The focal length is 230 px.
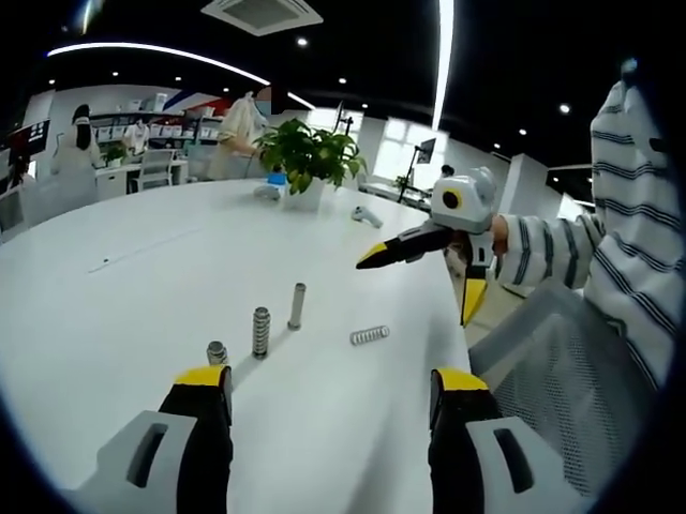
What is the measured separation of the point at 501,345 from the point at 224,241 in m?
0.526

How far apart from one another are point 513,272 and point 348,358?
0.258 meters

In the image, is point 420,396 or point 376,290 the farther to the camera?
point 376,290

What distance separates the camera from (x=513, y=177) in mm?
3206

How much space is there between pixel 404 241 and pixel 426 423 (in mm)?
223

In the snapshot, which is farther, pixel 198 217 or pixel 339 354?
pixel 198 217

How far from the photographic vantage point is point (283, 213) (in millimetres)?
712

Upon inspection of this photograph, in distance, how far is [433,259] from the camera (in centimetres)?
62.7

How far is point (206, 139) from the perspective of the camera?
4.106 meters

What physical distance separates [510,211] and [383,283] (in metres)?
4.383

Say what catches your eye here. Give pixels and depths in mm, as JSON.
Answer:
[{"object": "potted plant", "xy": [310, 162], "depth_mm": 688}]

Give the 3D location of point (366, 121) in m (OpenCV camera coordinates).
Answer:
(0.757, -3.689, 4.876)

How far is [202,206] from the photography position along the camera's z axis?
62.6 cm

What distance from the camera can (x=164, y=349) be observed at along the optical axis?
0.171m

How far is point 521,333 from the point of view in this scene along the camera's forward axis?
0.220 meters

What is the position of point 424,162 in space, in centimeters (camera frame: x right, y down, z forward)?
(113.1, -133.0, 251.1)

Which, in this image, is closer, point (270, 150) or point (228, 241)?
point (228, 241)

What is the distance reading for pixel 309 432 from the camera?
146 mm
